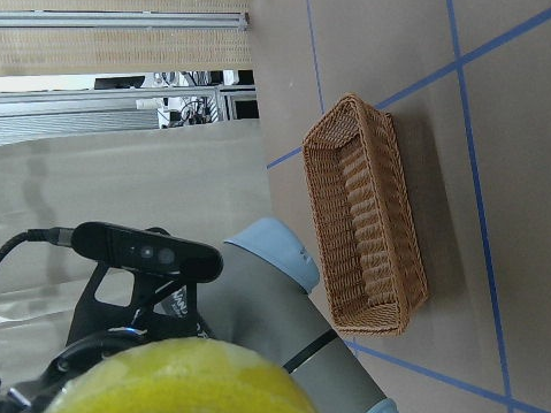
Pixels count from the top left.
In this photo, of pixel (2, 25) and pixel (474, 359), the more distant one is pixel (2, 25).
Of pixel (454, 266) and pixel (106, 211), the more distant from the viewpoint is pixel (106, 211).
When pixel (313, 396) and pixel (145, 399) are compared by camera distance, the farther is pixel (313, 396).
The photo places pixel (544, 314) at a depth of twenty-one inches.
